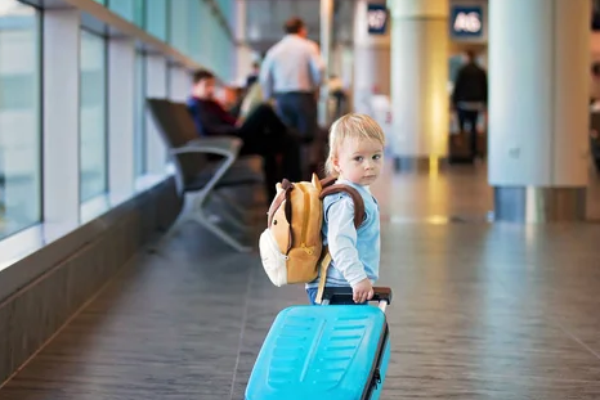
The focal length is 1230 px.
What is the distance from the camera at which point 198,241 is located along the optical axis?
30.7 feet

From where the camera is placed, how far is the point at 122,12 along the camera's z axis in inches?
371

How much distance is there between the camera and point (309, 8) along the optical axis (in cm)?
4794

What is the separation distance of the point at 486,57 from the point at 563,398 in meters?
35.4

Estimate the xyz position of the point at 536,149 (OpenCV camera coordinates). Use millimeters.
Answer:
(2068, -440, 10714)

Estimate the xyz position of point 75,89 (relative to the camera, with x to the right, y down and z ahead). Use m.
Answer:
(-1.22, -0.60, 6.70)

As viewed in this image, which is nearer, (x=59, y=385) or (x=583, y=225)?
(x=59, y=385)

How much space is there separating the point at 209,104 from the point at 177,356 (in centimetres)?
689

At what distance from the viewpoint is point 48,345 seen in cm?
509

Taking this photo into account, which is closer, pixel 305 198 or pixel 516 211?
pixel 305 198

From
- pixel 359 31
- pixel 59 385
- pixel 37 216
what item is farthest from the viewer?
pixel 359 31

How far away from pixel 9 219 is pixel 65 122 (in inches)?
24.1

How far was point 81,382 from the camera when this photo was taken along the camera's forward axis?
4345 mm

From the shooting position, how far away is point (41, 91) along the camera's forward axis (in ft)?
22.4

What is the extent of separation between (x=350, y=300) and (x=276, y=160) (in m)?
7.88

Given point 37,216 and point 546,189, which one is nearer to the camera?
point 37,216

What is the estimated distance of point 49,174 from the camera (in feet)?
22.2

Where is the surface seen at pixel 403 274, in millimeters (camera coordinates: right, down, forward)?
(620, 447, 7327)

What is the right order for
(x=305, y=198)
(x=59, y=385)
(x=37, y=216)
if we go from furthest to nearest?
(x=37, y=216), (x=59, y=385), (x=305, y=198)

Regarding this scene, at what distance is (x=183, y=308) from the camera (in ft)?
20.0

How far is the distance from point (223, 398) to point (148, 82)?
27.7ft

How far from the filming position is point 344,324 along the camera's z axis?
3.41m

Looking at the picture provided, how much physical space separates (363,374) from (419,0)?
64.3 ft
